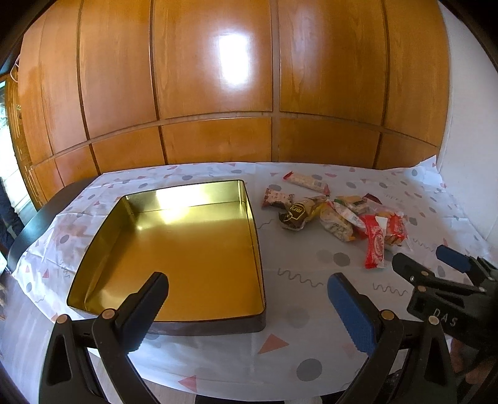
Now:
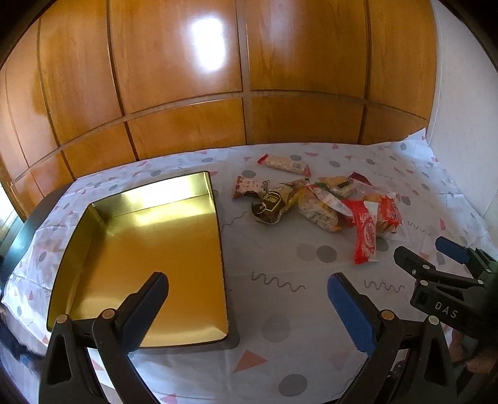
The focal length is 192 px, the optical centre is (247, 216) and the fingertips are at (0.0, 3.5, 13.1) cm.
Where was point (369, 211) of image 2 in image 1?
[380, 225]
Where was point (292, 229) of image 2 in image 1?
[313, 237]
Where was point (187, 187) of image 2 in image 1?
[221, 193]
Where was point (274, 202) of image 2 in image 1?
[299, 212]
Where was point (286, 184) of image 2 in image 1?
[309, 198]
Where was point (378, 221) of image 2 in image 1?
[386, 235]
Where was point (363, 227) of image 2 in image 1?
[373, 238]
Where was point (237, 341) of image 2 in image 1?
[263, 325]
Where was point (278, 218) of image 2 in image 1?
[302, 226]
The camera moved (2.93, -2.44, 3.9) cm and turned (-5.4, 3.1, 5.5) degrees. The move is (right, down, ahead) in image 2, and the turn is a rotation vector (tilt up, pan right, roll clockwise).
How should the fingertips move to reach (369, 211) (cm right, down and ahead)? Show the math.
Match in image 1: (380, 225)
Lens distortion: large, but it has little effect on this depth
With the camera's turn undone = (380, 225) rotated by (5.4, -3.1, -5.5) degrees = (365, 195)
Parallax in y = 195 − 211 = -16 px
Pixels from centre = 195 − 216 = -21 px
Depth = (focal length × move down − pixels from centre × move ahead) ÷ parallax = (192 × (-2.44) − (-21) × 3.9) ÷ (-16) = (-468.48 − (-81.9)) ÷ (-16) = -386.58 ÷ (-16) = 24.2 cm
Right of the camera ≈ 18.2 cm
Down from the camera ≈ -0.6 cm
Offset = (right, down, depth) − fingertips = (18.2, -0.6, 24.2) − (0.0, 3.5, 13.1) = (18.2, -4.1, 11.1) cm
Would closing now pinch that exact spot? no
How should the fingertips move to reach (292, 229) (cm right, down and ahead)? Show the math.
Match in image 1: (313, 237)
Lens distortion: small
With the camera's turn undone = (313, 237) rotated by (5.4, -3.1, -5.5) degrees = (302, 213)
Parallax in y = 213 − 229 = -16 px
Pixels from centre = 213 − 216 = -3 px
Depth = (focal length × move down − pixels from centre × move ahead) ÷ parallax = (192 × (-2.44) − (-3) × 3.9) ÷ (-16) = (-468.48 − (-11.7)) ÷ (-16) = -456.78 ÷ (-16) = 28.5 cm
Right of the camera ≈ 6.8 cm
Down from the camera ≈ 2.1 cm
Offset = (right, down, depth) − fingertips = (6.8, 2.1, 28.5) − (0.0, 3.5, 13.1) = (6.8, -1.4, 15.4) cm
Would closing now pinch that exact spot? no
